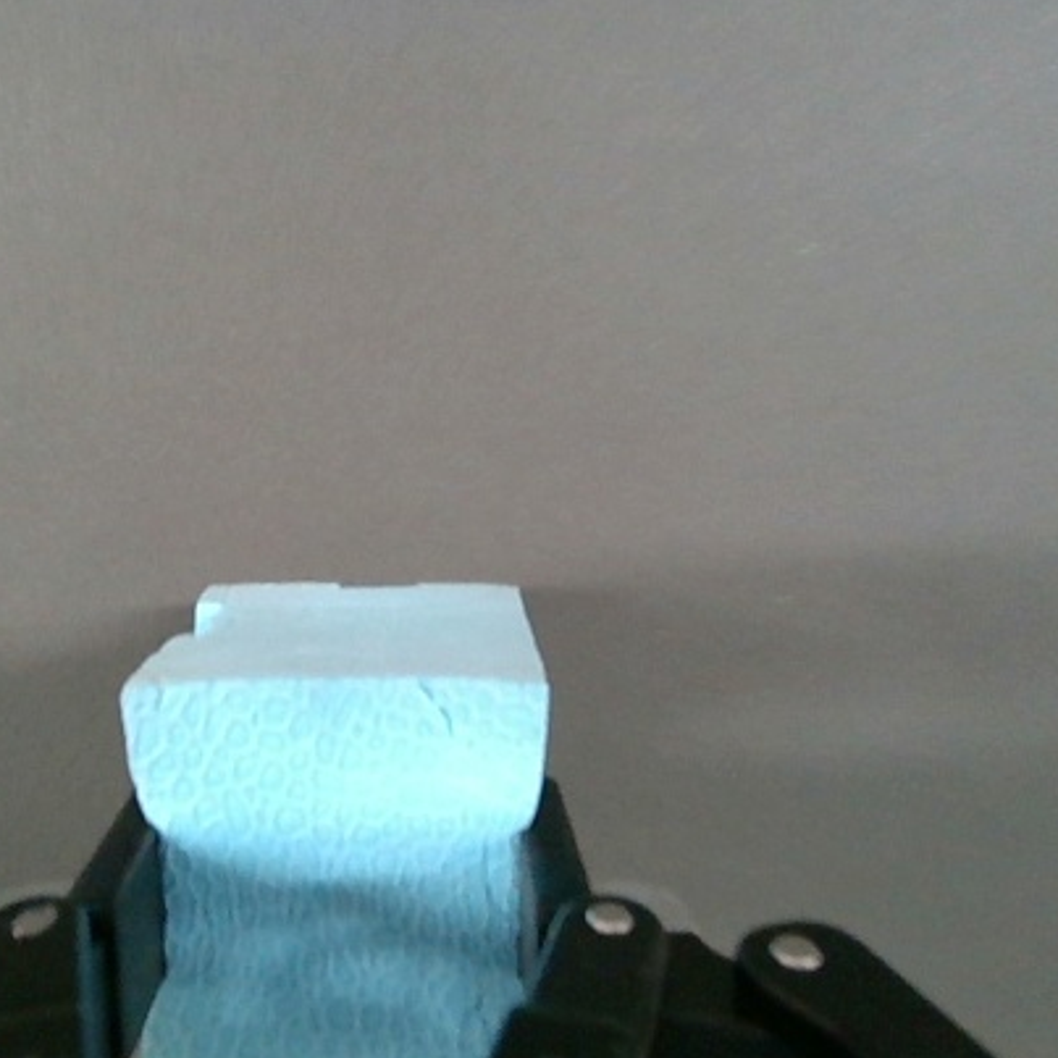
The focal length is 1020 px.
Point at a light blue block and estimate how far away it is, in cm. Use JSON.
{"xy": [337, 746], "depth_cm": 13.5}
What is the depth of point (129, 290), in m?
0.231
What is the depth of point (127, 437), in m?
0.236
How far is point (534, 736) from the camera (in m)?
0.136
